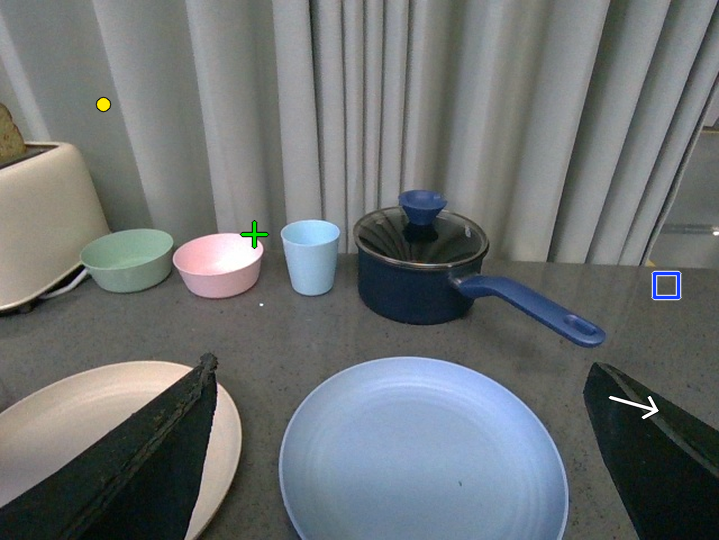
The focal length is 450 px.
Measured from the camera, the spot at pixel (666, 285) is 65 cm away.
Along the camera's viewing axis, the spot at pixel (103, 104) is 63 cm out.
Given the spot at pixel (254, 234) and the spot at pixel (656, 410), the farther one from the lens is the spot at pixel (254, 234).
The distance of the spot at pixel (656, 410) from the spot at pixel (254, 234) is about 68 cm.
